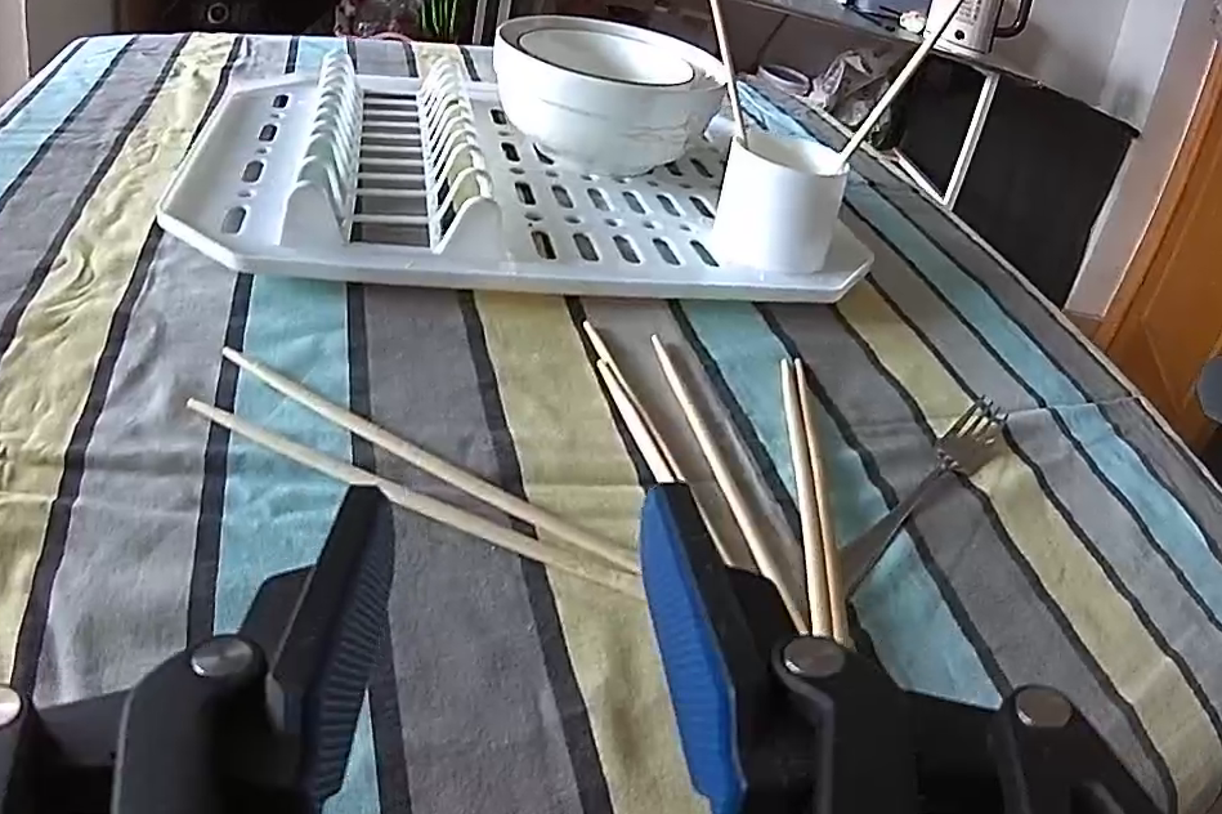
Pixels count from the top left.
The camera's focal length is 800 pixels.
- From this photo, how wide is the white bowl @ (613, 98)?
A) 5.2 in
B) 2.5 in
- A
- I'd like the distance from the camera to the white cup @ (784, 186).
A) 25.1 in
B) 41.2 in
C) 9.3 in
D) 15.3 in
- D
